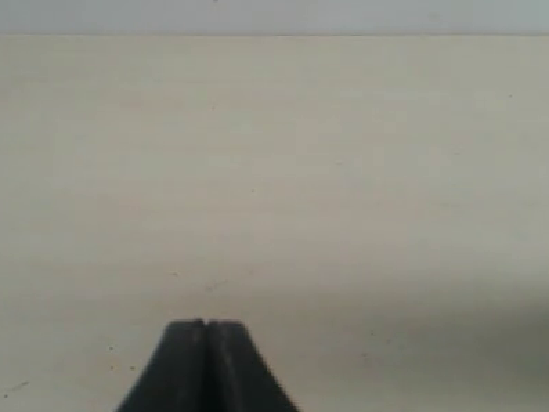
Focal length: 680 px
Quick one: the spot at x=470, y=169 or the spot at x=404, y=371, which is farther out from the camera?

spot at x=470, y=169

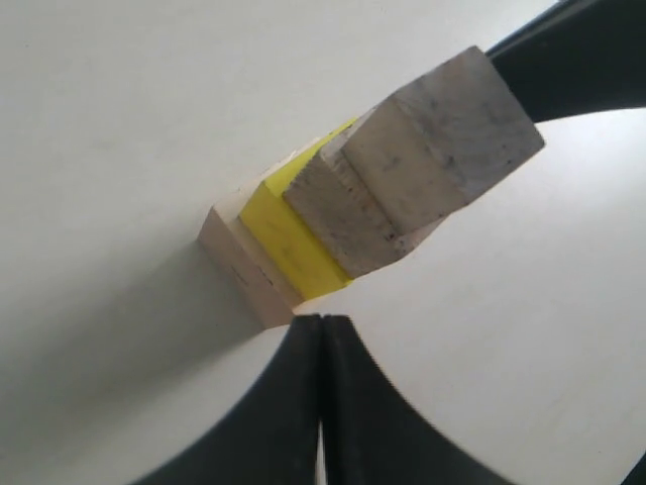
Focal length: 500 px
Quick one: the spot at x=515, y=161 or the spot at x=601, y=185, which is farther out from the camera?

spot at x=601, y=185

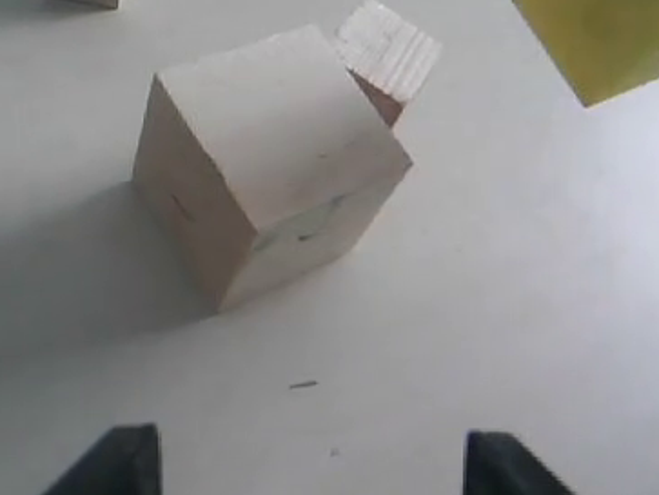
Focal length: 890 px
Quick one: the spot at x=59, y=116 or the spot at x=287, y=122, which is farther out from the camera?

spot at x=59, y=116

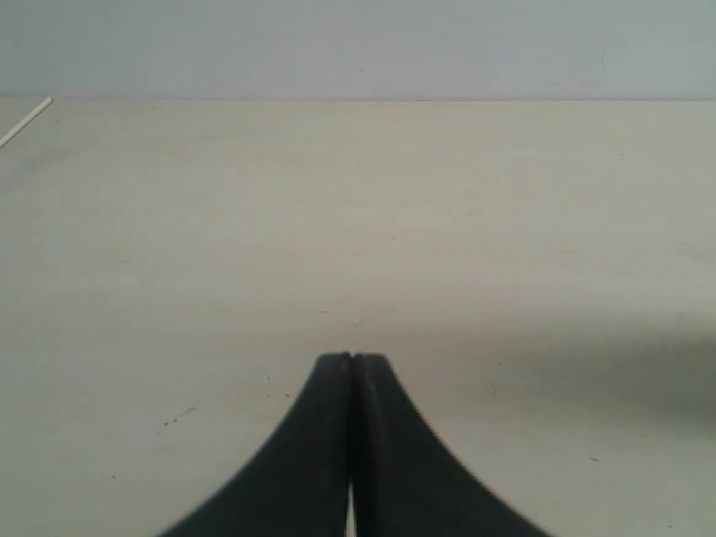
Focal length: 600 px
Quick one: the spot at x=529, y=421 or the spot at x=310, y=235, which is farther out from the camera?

spot at x=310, y=235

